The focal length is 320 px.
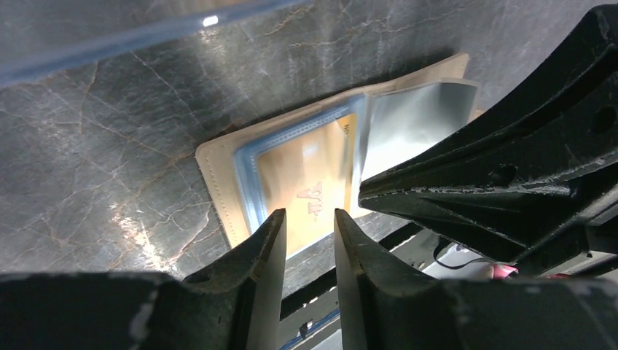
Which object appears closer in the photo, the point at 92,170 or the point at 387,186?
the point at 92,170

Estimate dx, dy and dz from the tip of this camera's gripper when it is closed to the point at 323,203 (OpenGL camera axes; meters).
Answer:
(0.008, 0.003, -0.038)

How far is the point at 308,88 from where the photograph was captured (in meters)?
0.140

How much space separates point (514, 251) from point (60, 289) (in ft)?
0.530

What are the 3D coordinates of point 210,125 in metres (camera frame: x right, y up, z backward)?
(-0.041, 0.020, -0.124)

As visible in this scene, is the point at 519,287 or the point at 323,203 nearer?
the point at 519,287

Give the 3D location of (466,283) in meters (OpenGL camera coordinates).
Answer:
(0.016, -0.011, -0.033)

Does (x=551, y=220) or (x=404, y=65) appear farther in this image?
(x=404, y=65)

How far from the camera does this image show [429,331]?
1.50 inches

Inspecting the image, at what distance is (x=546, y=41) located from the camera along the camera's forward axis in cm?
23.6

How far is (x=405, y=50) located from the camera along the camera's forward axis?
0.159 m

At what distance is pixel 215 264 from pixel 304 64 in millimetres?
87

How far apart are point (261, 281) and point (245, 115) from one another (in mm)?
77

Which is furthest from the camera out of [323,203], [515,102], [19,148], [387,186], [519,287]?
[323,203]

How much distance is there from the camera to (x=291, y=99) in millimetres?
138

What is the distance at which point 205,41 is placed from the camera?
10.4 cm

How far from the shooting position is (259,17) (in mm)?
109

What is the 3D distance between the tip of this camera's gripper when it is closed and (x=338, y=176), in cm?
3.9

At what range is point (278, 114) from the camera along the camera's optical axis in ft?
0.458

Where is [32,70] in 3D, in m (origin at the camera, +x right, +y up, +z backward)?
(-0.076, 0.029, -0.085)

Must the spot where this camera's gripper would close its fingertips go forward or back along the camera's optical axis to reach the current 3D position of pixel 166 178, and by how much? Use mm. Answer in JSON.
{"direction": "back", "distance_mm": 22}

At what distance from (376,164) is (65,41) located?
0.507 ft

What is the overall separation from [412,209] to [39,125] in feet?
0.497

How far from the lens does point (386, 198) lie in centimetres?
15.9

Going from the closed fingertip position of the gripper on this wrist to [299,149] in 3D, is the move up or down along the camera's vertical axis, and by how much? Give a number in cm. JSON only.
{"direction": "up", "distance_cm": 3.2}

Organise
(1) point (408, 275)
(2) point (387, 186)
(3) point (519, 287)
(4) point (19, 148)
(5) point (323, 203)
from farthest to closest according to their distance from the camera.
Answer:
1. (5) point (323, 203)
2. (2) point (387, 186)
3. (4) point (19, 148)
4. (1) point (408, 275)
5. (3) point (519, 287)

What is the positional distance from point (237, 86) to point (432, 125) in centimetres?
12.5
